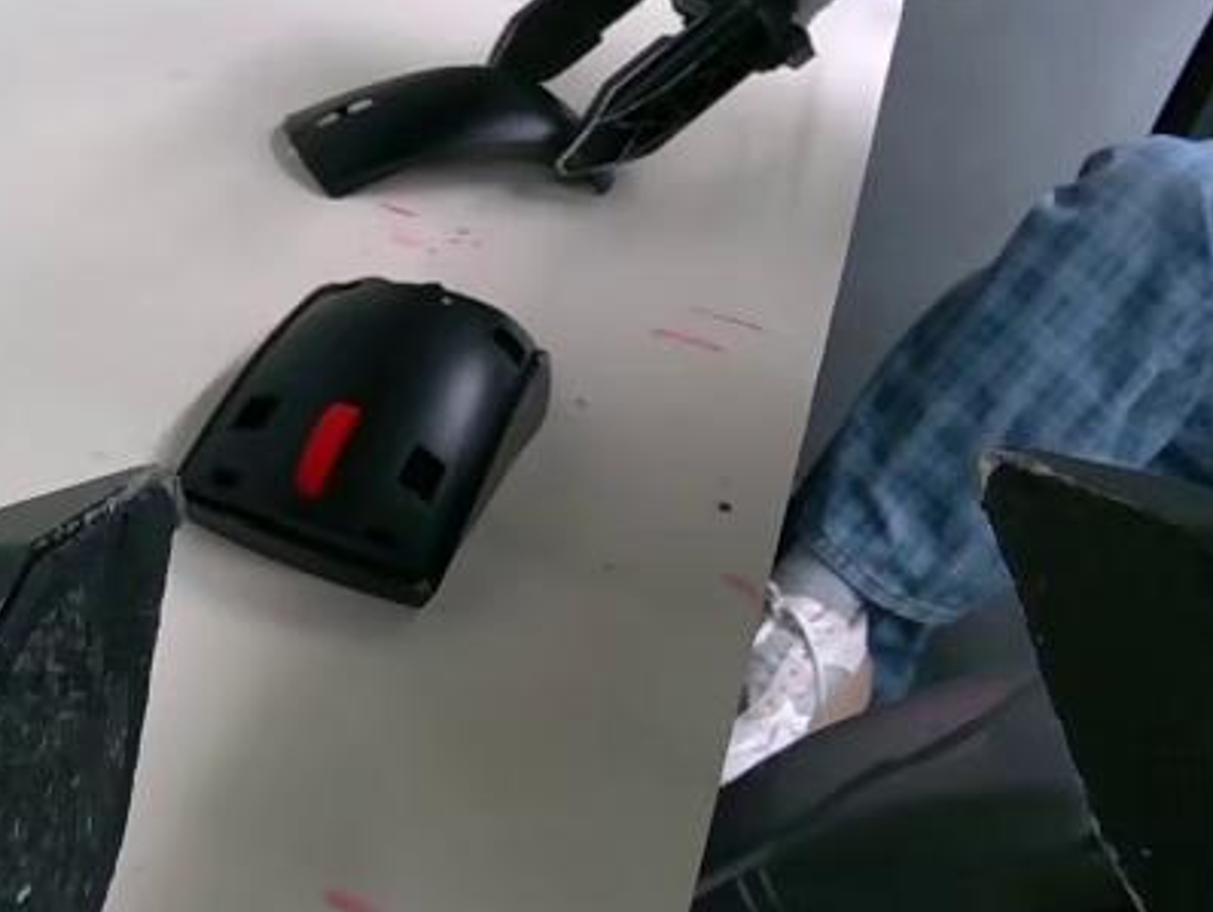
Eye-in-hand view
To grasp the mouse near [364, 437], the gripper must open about 57 mm.
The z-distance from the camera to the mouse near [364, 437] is 232 mm.
